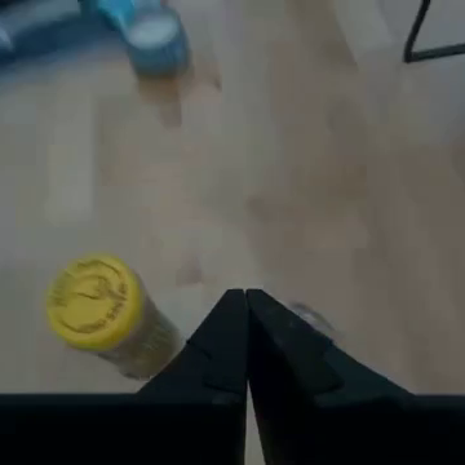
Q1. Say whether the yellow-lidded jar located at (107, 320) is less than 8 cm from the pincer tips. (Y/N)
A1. N

